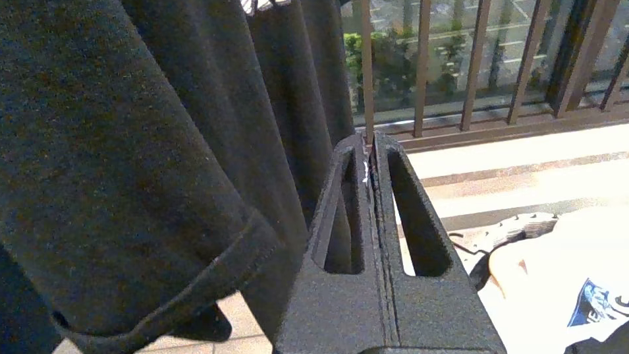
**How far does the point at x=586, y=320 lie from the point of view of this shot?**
74 centimetres

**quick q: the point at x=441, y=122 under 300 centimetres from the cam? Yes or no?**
Yes

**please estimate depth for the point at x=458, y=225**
123 centimetres

